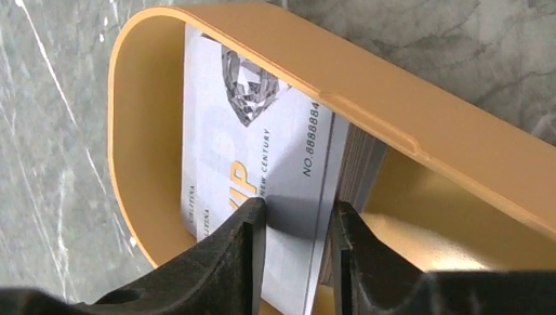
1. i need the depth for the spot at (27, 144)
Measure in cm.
36.0 cm from the camera.
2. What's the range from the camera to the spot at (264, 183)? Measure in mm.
146 mm, roughly.
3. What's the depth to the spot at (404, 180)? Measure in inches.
Roughly 5.6 in from the viewpoint.
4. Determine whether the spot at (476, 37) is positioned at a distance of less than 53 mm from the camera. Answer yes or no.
no
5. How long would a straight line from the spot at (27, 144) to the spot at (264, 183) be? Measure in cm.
The distance is about 28.0 cm.
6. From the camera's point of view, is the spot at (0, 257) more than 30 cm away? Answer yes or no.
yes
